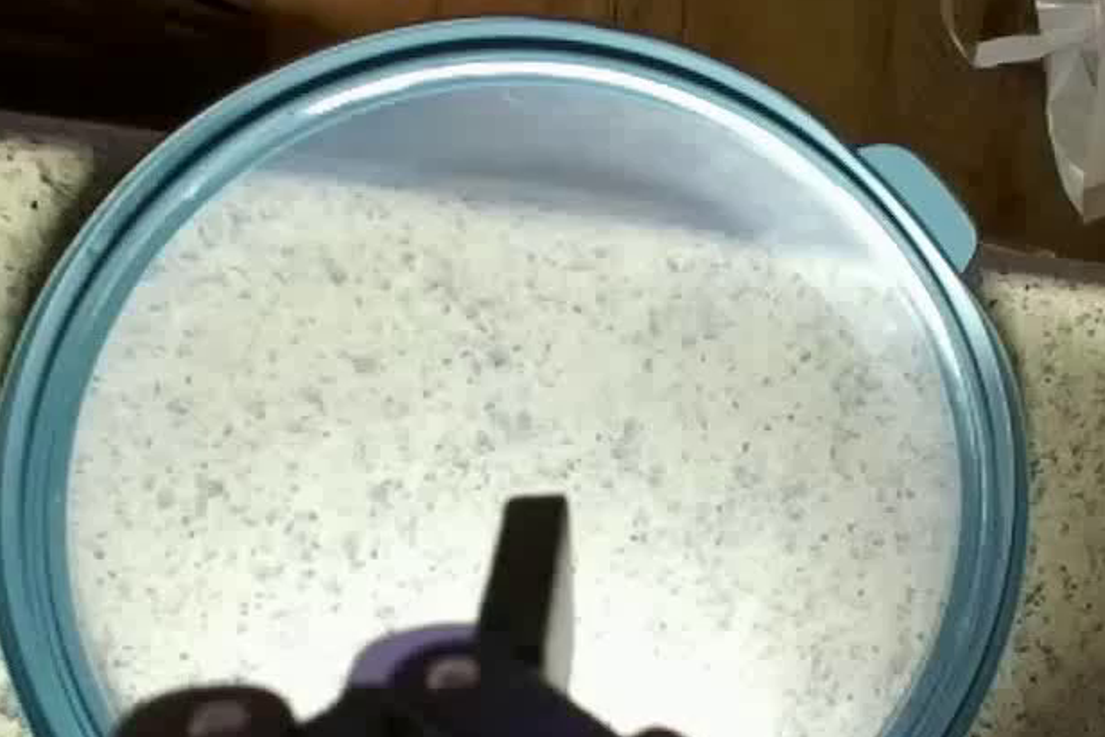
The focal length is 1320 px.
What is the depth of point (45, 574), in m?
0.37
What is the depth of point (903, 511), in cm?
40.9
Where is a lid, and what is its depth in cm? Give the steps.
Pixel: (503, 266)
Edges: (7, 385), (1021, 449)
Apparent size = sqrt((1021 - 7)^2 + (449 - 385)^2) = 1016 px
Actual size ≈ 28.9 cm
Depth = focal length * actual size / apparent size = 1320 * 28.9 / 1016 = 37.5 cm
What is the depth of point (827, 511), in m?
0.41
